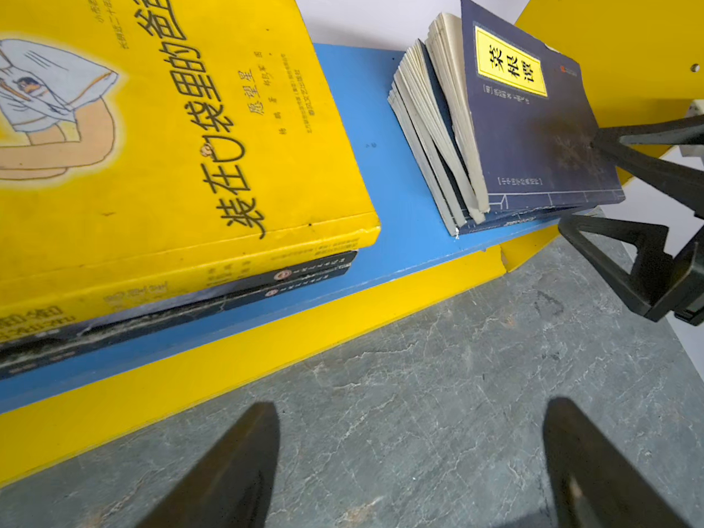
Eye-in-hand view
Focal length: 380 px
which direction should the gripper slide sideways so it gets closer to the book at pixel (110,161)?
left
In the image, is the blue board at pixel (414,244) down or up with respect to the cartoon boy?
down
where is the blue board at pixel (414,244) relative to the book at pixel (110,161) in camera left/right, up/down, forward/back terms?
110 millimeters to the right, 37 millimeters down, 117 millimeters forward
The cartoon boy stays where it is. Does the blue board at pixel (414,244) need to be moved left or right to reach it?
left
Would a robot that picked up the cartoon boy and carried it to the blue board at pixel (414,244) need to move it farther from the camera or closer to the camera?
farther
